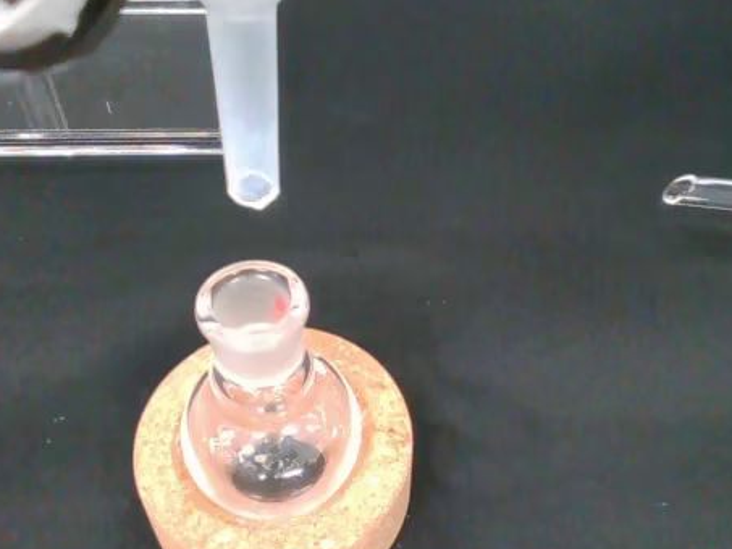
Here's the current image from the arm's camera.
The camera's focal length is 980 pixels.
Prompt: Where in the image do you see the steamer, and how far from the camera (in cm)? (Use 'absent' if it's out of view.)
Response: absent

Prompt: Depth-wise, which is further back, the point at x=462, y=302 or the round-bottom flask? (Use 'absent' if it's out of view.)
Response: the point at x=462, y=302

